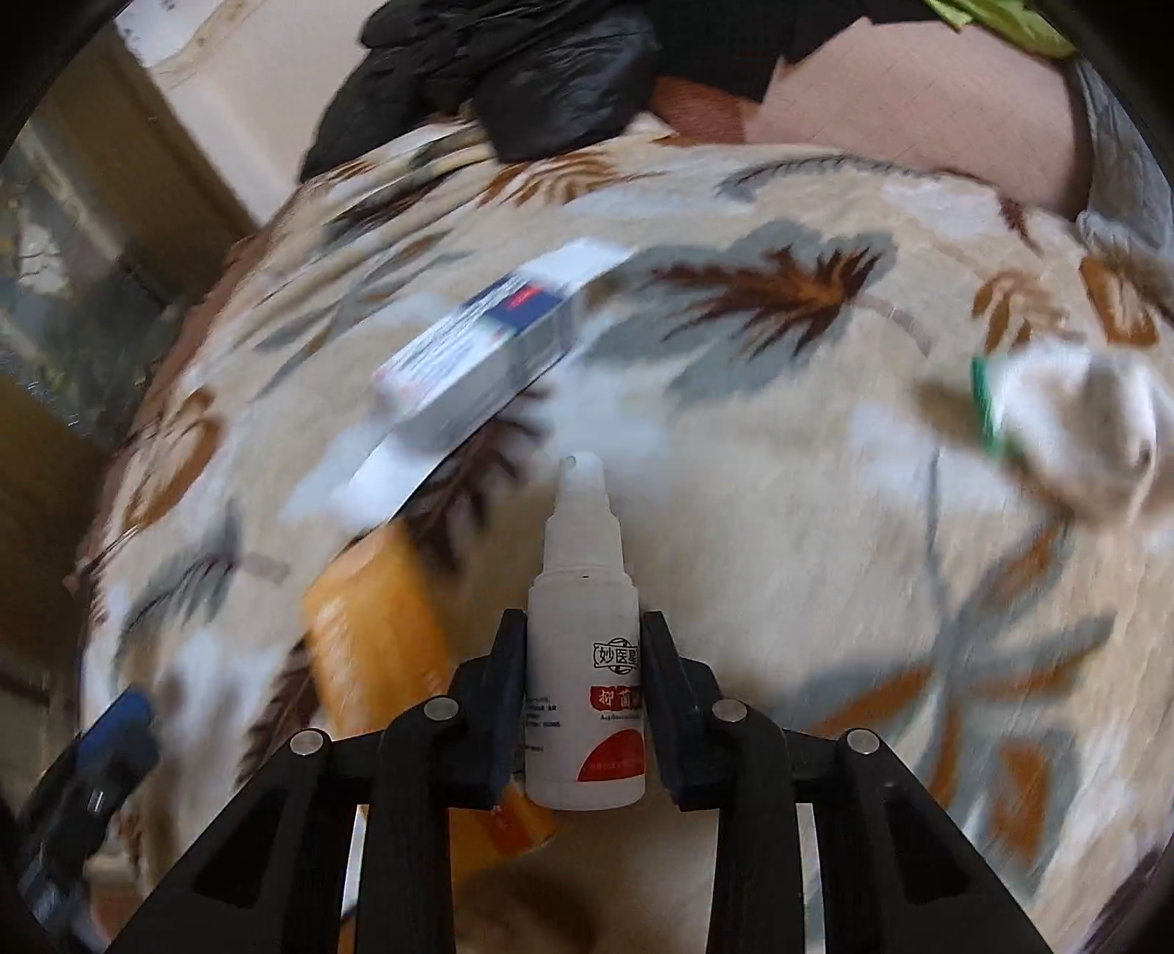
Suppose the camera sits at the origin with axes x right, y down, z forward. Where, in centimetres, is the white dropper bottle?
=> (0.1, 2.0, 10.9)
